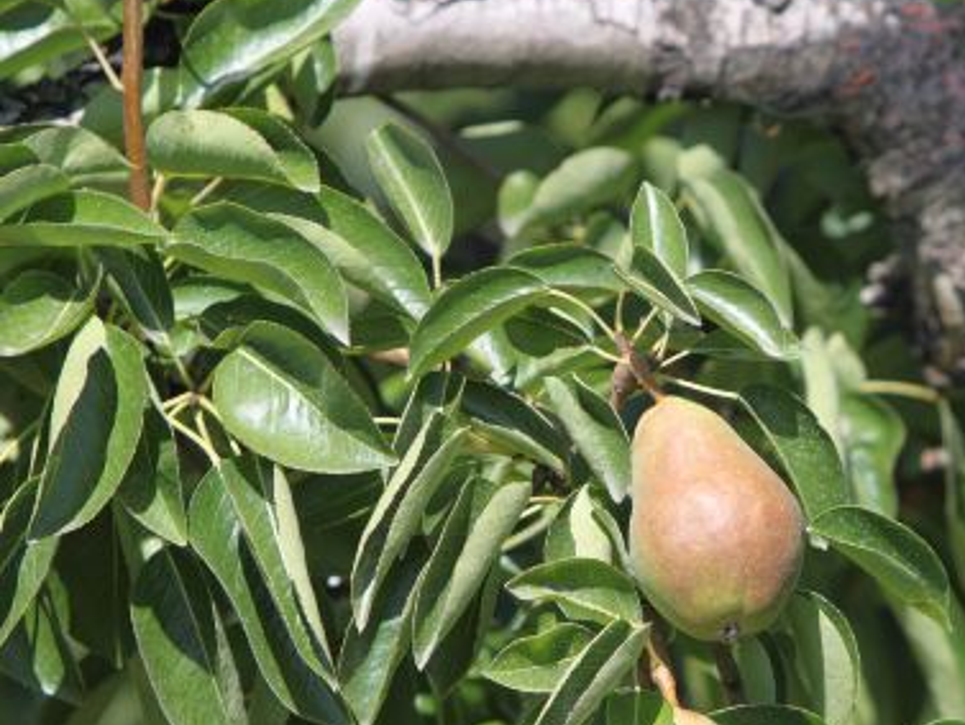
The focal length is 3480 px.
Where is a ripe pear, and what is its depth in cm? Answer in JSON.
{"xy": [710, 523], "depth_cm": 102.5}
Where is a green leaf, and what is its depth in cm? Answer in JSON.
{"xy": [262, 608], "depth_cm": 109.9}
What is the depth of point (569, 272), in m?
1.105
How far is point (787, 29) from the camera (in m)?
1.405
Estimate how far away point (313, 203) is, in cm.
115.4
